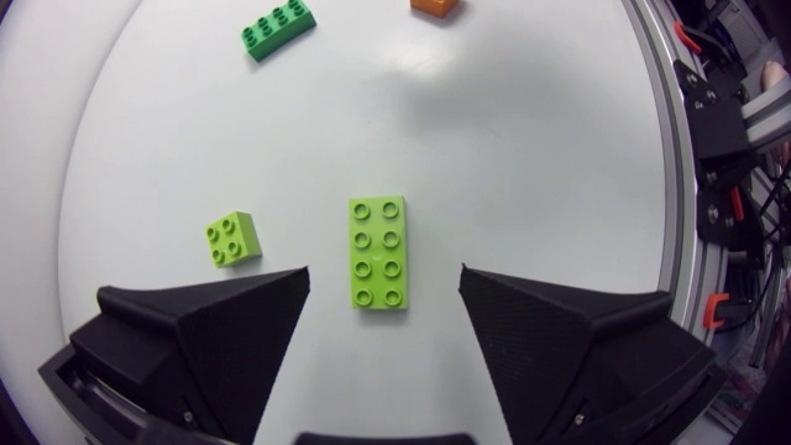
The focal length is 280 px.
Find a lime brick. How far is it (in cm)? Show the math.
Position in the image: (377, 214)
Edge pixels: (376, 197), (379, 308)
Size in pixels = √((379 − 376)² + (308 − 197)²) = 111 px
Real size ≈ 6.2 cm
Distance = focal length × real size ÷ size in pixels = 280 × 6.2 ÷ 111 = 15.6 cm
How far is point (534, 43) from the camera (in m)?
0.178
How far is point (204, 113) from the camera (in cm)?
21.2
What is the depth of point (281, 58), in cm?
20.7
